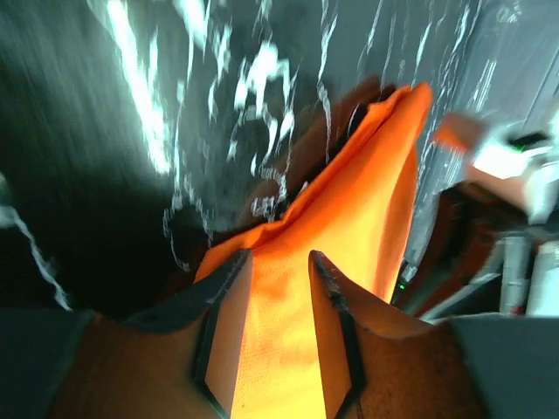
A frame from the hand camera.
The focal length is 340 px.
The 3D distance between the spot at pixel <500, 208> and the spot at pixel <42, 177> comes to 0.24 m.
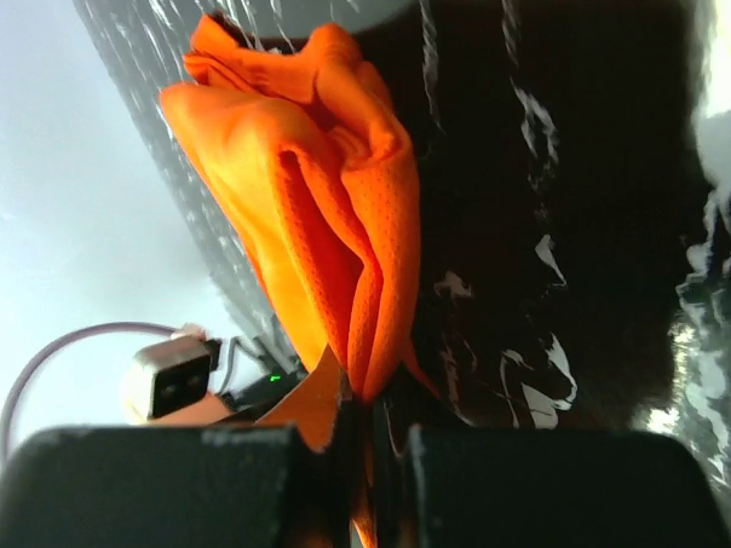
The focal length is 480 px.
The 3D distance between the spot at pixel <28, 414> and the spot at pixel <491, 229> comes to 0.92 m.
